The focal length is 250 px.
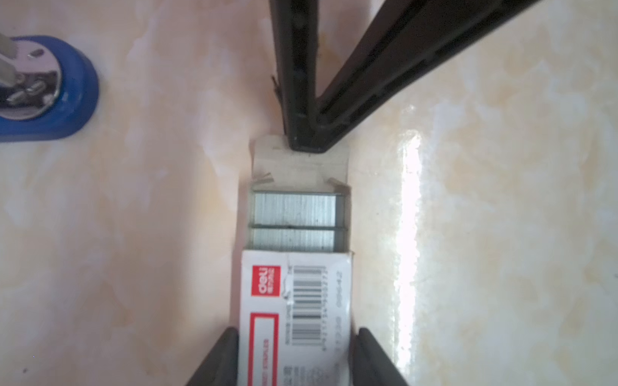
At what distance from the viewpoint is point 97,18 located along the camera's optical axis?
103 mm

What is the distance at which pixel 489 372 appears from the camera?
10.3 centimetres

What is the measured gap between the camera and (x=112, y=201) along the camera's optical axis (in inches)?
3.84

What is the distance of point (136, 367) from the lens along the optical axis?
0.306 ft

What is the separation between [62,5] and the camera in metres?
0.10

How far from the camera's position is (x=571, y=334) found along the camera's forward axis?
10.6 cm

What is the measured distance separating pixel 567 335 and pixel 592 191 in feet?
0.18

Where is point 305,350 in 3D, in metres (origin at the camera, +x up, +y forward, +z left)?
(-0.051, 0.087, 0.001)

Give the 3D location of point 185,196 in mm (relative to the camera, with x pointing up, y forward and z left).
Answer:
(-1, 100, 50)

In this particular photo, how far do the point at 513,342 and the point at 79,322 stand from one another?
0.559 ft

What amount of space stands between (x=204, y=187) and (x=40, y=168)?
0.217 feet

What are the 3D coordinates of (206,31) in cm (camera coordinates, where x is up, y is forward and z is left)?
(6.3, 10.5, 4.3)

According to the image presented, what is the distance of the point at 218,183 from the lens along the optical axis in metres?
0.10

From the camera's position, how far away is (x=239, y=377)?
85 mm

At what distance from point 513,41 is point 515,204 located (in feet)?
0.22

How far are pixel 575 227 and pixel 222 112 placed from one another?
0.498 feet

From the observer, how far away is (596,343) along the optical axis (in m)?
0.11

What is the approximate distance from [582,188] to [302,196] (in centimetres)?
11.6
